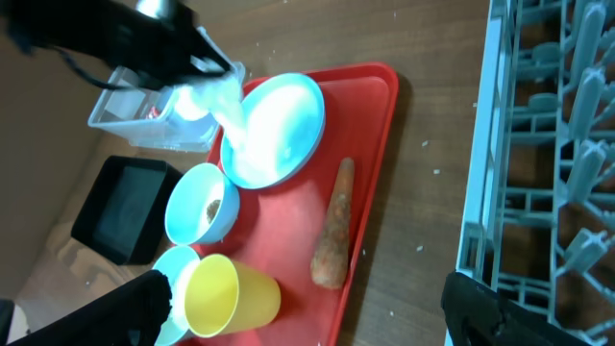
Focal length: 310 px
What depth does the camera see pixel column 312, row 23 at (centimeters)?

53.1

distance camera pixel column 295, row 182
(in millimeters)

408

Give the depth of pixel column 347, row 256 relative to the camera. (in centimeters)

31.2

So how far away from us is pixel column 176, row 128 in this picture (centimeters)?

51.4

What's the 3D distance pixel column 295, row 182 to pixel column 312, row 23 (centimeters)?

29.6

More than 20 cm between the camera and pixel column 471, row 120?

Yes

